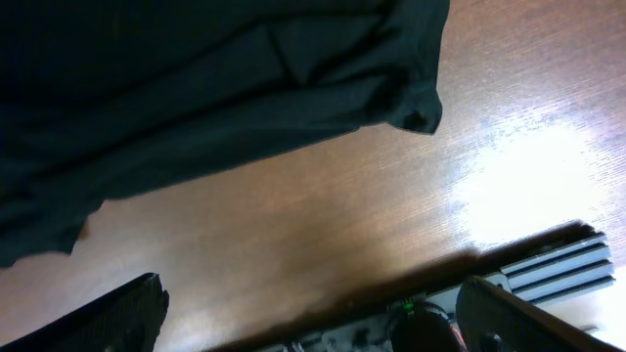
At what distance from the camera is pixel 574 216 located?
0.321m

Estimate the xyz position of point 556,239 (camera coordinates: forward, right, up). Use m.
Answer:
(0.328, 0.257, -0.067)

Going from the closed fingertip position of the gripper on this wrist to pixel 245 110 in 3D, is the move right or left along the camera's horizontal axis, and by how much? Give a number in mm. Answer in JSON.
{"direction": "left", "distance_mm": 57}

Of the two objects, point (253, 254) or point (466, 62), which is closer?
point (466, 62)

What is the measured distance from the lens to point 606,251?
1.013 feet

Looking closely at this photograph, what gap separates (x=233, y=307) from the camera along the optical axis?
368 mm

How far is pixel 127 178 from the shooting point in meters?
0.319

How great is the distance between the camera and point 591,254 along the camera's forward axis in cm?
31.0

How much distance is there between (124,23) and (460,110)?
32.1 cm

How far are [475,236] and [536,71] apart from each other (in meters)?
0.168

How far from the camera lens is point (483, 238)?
1.086 feet

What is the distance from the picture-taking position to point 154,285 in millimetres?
91

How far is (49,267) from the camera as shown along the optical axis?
365mm

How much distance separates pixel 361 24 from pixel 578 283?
334 mm

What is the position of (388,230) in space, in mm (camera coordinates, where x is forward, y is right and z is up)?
(333, 83, -58)

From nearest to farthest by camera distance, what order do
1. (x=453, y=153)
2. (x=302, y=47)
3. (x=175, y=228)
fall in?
(x=302, y=47)
(x=453, y=153)
(x=175, y=228)

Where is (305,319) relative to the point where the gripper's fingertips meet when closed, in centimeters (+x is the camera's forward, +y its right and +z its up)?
(27.3, -0.5, -13.3)

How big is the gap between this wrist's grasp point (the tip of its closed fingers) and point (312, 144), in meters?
0.222

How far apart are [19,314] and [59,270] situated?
3.48 inches

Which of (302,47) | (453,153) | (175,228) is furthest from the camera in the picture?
(175,228)

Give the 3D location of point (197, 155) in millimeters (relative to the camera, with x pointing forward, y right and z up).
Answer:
(313, -112, 19)

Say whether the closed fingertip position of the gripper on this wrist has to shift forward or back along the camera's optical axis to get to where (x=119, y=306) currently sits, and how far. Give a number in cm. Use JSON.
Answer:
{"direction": "back", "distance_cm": 2.1}

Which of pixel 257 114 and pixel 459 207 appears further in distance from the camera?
pixel 459 207

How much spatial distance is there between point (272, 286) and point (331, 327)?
78mm

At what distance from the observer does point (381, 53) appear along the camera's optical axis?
26.9 cm

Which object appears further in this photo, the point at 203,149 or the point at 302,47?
the point at 203,149

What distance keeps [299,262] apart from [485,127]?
0.764ft
